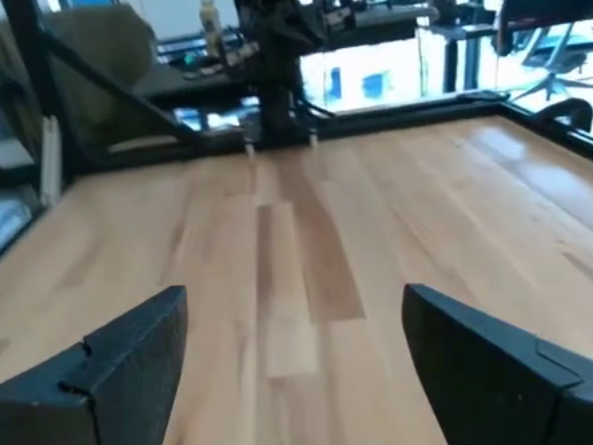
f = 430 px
Quick one: how much further out is pixel 577,80 than pixel 538,322 (centimeters)? No need to be exact.
Roughly 254 cm farther from the camera.

From where this photo was taken, how far away is pixel 353,233 (centimeters)? No need to be exact.
Maybe 46 cm.

Depth reading at pixel 211,132 (centimeters)? No need to be exact.
About 76 cm.

From the viewpoint of this shot, is pixel 94,346 under 4 cm away? Reply YES or NO.
NO

Along the viewing direction, how far away is pixel 509,420 (centimeters)? No need to be exact.
Roughly 7 cm from the viewpoint.

What's the camera's distance to pixel 513,273 (centimeters)? No need to be exact.
Roughly 38 cm from the viewpoint.

